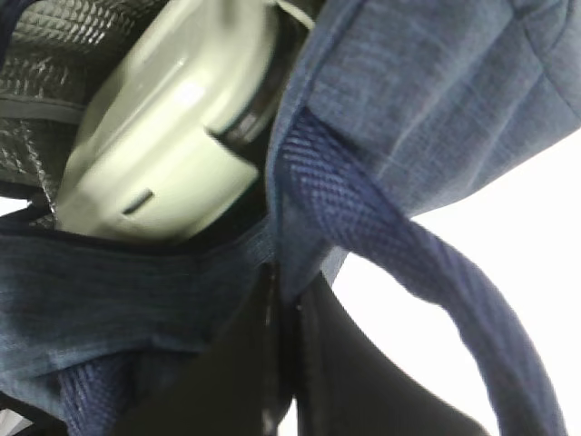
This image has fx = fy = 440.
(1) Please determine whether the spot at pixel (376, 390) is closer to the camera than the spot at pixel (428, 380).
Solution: yes
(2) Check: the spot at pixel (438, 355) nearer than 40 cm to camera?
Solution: yes
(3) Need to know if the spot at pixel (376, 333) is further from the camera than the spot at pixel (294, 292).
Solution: yes
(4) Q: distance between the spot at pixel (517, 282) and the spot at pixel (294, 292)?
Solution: 19.7 cm
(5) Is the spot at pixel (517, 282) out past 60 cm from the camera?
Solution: no
